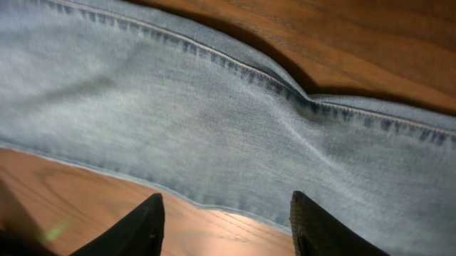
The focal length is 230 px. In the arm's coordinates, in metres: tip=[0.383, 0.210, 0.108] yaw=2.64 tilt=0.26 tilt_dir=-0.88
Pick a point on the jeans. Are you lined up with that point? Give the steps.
Jeans: at (144, 100)
Going straight down, the gripper lands at: (259, 124)
Error right in the image: about -0.112 m
Error up in the image: about 0.014 m
Image right, in the arm's axes = (cos(yaw), sin(yaw)) = (cos(2.64), sin(2.64)) = (-0.877, 0.481)
Image up, in the arm's axes = (-sin(yaw), cos(yaw)) = (-0.481, -0.877)
Move = error right * image right + error up * image up = -0.112 * (-0.877, 0.481) + 0.014 * (-0.481, -0.877) = (0.091, -0.066) m
Target = tip + move = (0.383, 0.210) + (0.091, -0.066) = (0.474, 0.144) m
Length of the move = sqrt(0.091^2 + (-0.066)^2) = 0.112 m
Lined up (within 0.02 m)? 0.112 >= 0.02, so no
